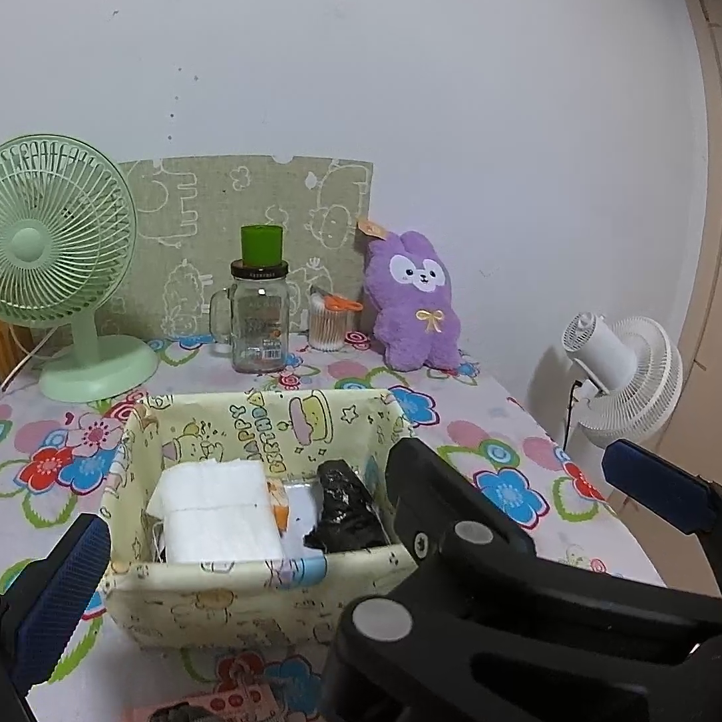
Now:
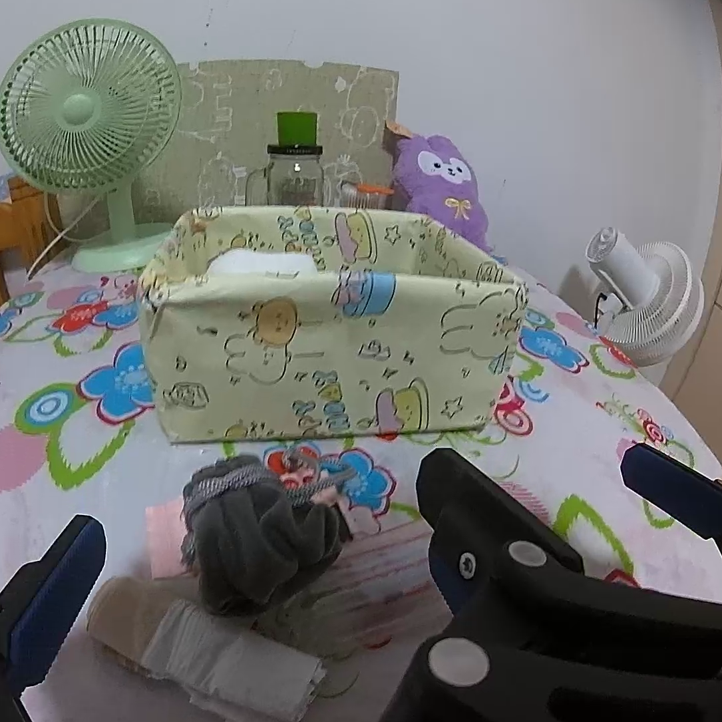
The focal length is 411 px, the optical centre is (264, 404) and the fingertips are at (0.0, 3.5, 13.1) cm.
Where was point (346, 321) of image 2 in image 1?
[280, 592]
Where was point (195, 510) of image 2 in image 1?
out of view
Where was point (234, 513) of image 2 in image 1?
out of view
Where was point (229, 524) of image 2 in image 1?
out of view
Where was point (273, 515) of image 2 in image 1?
out of view
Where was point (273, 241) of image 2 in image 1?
[225, 429]
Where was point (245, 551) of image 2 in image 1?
out of view
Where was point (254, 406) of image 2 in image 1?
[203, 637]
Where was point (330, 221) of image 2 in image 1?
[284, 407]
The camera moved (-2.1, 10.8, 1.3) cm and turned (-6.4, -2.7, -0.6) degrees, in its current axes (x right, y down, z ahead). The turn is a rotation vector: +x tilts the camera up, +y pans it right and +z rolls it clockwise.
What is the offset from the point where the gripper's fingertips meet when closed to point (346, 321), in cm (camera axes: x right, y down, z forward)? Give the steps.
Same point in image 1: (280, 592)
Lens distortion: too large to triangulate
Estimated depth ~ 17.9 cm
Right of the camera ~ 3.7 cm
Down from the camera ~ -3.7 cm
Offset = (right, down, depth) - fingertips = (3.7, -3.7, 17.9) - (0.0, 3.5, 13.1) = (3.7, -7.2, 4.8) cm
Between the fingers? no
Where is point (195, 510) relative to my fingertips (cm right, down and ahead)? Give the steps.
Same point in image 1: out of view, so can't triangulate
Estimated depth ~ 13.7 cm
Right of the camera = (x - centre x) * depth / focal length = (195 - 264) * 13.7 / 411 = -2.3 cm
Down from the camera = (y - centre y) * depth / focal length = (510 - 404) * 13.7 / 411 = 3.5 cm
Offset = (right, down, depth) - fingertips = (-2.3, 3.5, 13.7) - (0.0, 3.5, 13.1) = (-2.3, 0.0, 0.6) cm
Between the fingers? maybe
